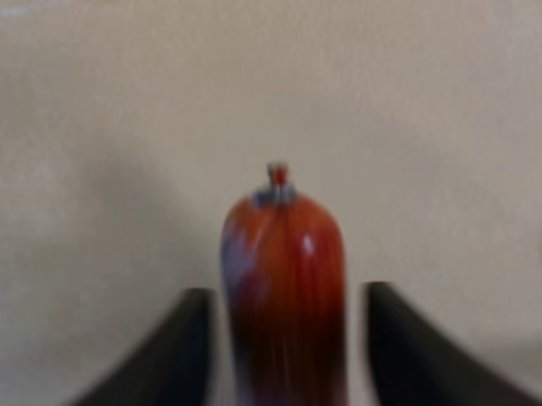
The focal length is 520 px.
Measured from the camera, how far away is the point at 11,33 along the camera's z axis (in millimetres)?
190

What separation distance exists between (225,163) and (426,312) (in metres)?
0.091

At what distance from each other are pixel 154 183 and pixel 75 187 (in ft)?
0.092

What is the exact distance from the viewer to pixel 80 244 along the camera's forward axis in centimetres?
18.6

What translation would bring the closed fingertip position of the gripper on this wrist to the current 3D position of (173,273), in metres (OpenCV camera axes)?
(-0.040, -0.003, 0.066)

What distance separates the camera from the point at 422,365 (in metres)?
0.082

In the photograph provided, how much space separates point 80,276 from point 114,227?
21mm

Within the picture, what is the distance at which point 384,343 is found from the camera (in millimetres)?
97

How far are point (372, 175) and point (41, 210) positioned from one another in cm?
12.0

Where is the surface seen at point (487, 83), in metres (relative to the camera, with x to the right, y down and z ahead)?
(0.079, -0.045, 0.193)

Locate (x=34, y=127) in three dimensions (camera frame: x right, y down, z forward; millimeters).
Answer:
(-86, -28, 188)

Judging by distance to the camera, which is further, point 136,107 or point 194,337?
point 136,107

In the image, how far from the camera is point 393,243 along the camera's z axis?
0.189 m

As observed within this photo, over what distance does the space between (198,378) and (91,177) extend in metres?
0.113

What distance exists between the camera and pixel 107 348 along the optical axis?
0.184 m

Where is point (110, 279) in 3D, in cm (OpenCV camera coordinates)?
(-5.8, 2.7, 18.6)

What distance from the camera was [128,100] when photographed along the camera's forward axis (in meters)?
0.190

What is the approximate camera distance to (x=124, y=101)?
190 mm

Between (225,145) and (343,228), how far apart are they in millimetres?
53

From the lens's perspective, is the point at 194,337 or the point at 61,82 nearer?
the point at 194,337

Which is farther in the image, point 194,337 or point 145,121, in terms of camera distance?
point 145,121

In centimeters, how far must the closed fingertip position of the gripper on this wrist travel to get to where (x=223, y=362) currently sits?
7.3

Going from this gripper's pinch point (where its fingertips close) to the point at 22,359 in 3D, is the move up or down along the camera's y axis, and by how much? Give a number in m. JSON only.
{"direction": "down", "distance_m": 0.027}

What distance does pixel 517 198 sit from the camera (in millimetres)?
191

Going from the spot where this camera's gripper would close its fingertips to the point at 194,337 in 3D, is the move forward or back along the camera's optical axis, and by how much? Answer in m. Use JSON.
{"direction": "back", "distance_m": 0.025}
